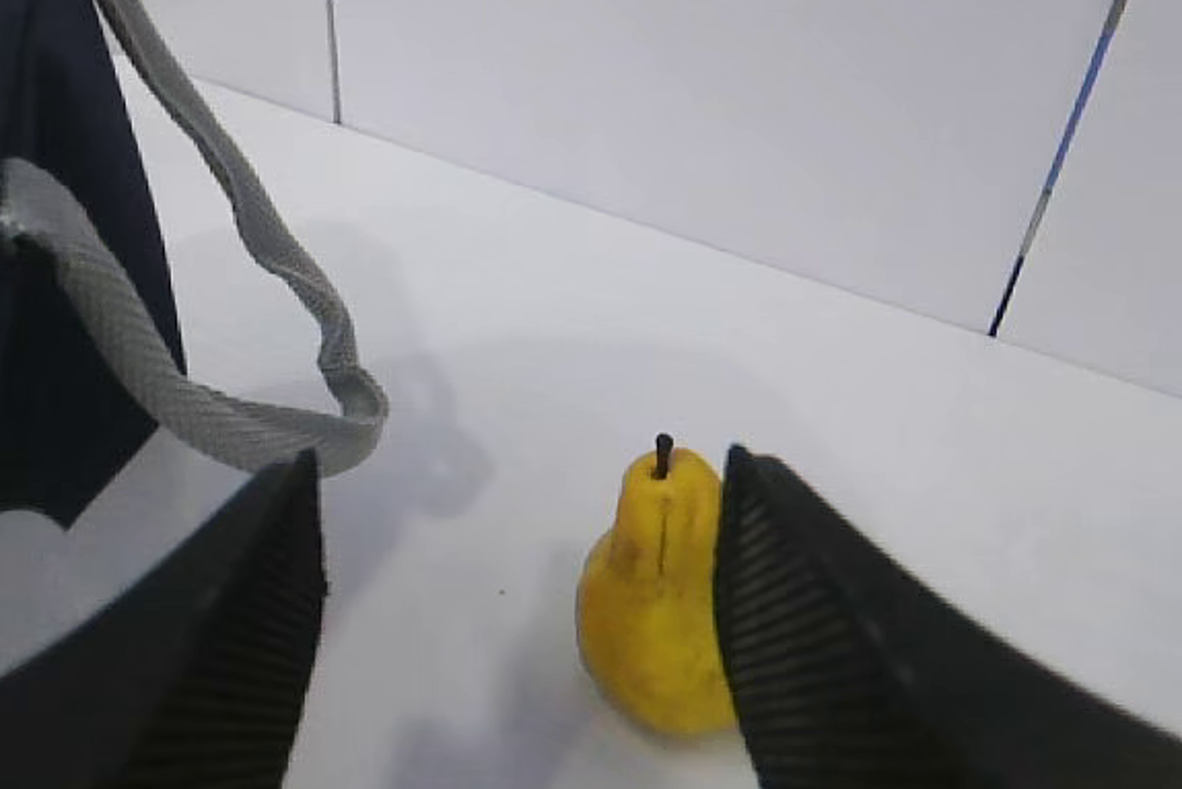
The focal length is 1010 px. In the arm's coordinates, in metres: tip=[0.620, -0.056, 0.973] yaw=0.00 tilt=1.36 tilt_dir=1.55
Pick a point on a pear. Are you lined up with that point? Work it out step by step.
Pear: at (657, 586)
Going straight down, the gripper lands: below the image
Error right in the image: about 0.050 m
Error up in the image: about 0.094 m
Image right, in the arm's axes = (cos(yaw), sin(yaw)) = (cos(0.00), sin(0.00)) = (1.000, 0.000)
Image up, in the arm's axes = (-sin(yaw), cos(yaw)) = (0.000, 1.000)
Move = error right * image right + error up * image up = 0.050 * (1.000, 0.000) + 0.094 * (0.000, 1.000) = (0.050, 0.094) m
Goal = tip + move = (0.620, -0.056) + (0.050, 0.094) = (0.670, 0.038) m
Distance to move = sqrt(0.050^2 + 0.094^2) = 0.106 m
Lined up (within 0.02 m)? 0.106 >= 0.02, so no
